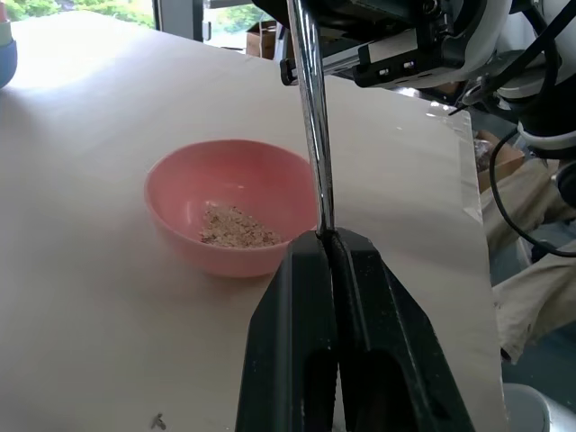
(1) Quick one: depth of pixel (73,87), in cm? Format: JSON
Solution: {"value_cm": 45.6}
(2) Is pixel (355,282) less than 3.2 centimeters from the camera? Format: JSON
Solution: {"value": false}
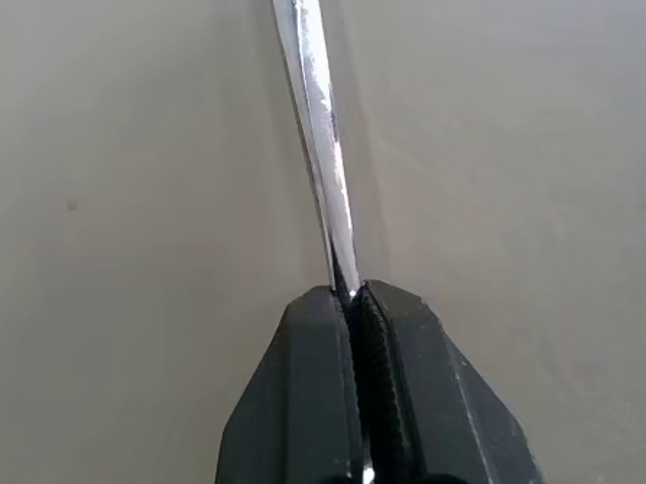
(3) Quick one: depth of the silver spoon @ (321,135), in cm? Format: JSON
Solution: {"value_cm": 11.6}
(4) Is pixel (388,318) less than 10 centimeters from the camera? Format: JSON
Solution: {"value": true}
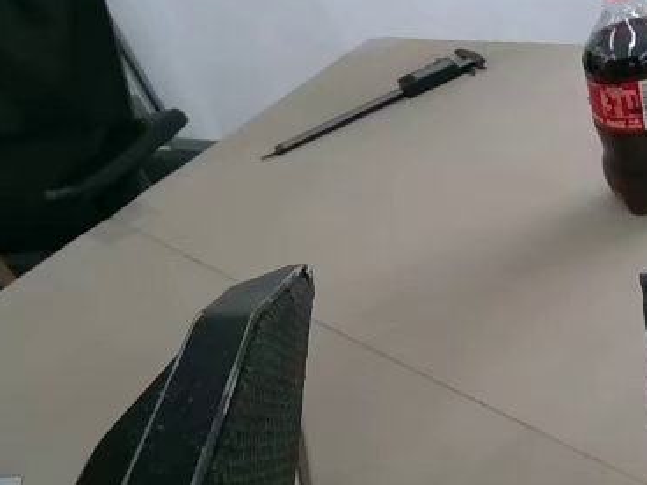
(5) Quick one: depth of pixel (210,169), in cm? Format: JSON
Solution: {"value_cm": 75.0}
(6) Is pixel (301,297) less than 20 centimeters from the camera? Format: JSON
Solution: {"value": true}
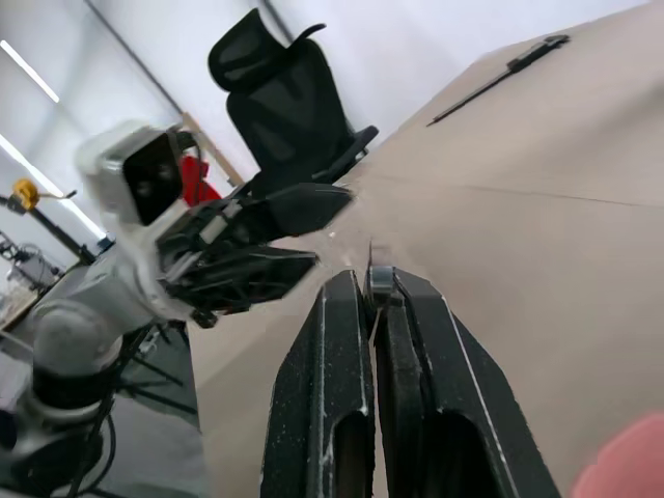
(7) Quick one: depth of pixel (19,416), in cm? Format: JSON
Solution: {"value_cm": 31.5}
(8) Is pixel (604,110) less than 18 centimeters from the camera? Format: JSON
Solution: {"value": false}
